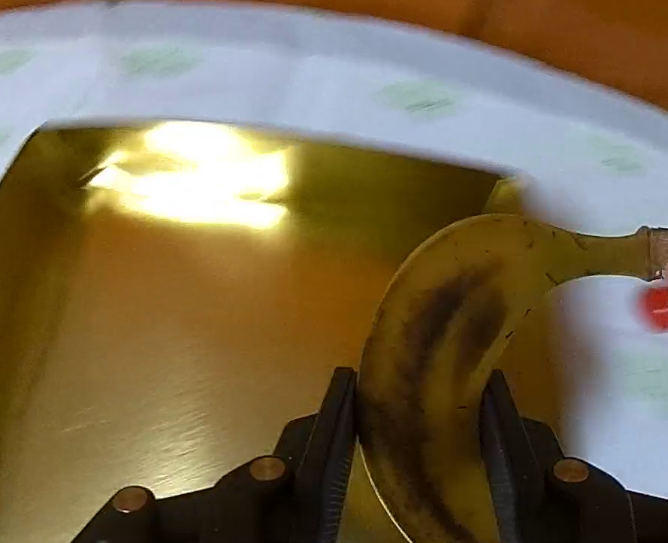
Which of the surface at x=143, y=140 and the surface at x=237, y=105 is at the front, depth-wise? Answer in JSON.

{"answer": "surface at x=143, y=140"}

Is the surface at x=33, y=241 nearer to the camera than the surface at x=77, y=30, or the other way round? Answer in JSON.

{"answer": "surface at x=33, y=241"}

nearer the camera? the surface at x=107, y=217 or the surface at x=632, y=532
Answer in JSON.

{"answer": "surface at x=632, y=532"}

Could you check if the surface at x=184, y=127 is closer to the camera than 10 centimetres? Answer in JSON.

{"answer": false}

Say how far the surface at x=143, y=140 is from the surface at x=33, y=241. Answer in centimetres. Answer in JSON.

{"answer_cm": 9}

